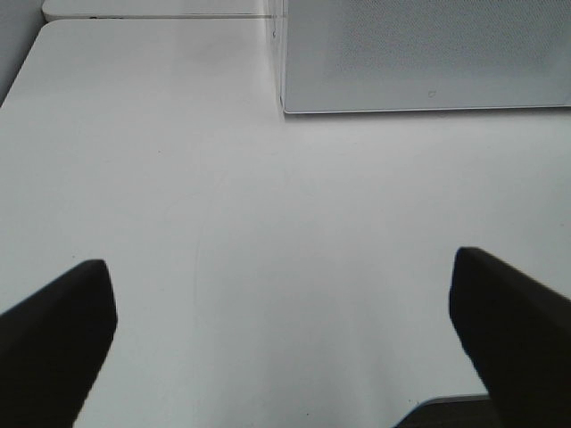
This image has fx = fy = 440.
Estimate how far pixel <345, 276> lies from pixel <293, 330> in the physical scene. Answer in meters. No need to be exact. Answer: 0.07 meters.
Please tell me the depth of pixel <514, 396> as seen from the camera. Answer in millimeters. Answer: 97 millimeters.
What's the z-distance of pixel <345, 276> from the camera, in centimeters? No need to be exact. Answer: 41 centimeters.
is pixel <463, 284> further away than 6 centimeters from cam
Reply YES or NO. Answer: YES.
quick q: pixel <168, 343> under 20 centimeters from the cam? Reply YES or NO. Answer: NO.
